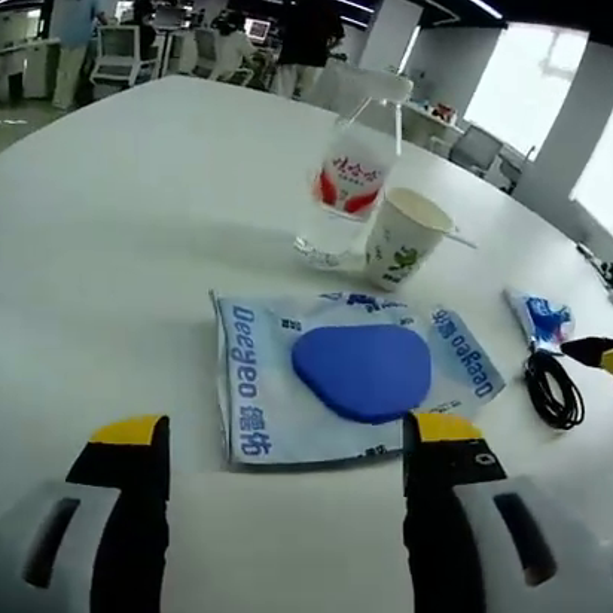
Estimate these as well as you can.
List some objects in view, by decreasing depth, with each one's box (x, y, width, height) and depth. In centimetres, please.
- gray chair: [448, 125, 55, 52], 243.7 cm
- gray chair: [500, 155, 22, 38], 225.2 cm
- gray chair: [192, 28, 25, 51], 212.2 cm
- white office chair: [89, 25, 69, 63], 193.0 cm
- small blue packet: [503, 289, 71, 65], 31.7 cm
- white paper cup: [365, 187, 89, 103], 23.3 cm
- clear plastic bottle: [295, 73, 116, 196], 22.3 cm
- blue oval object: [292, 324, 141, 100], 19.4 cm
- blue and white packet: [211, 292, 293, 174], 16.0 cm

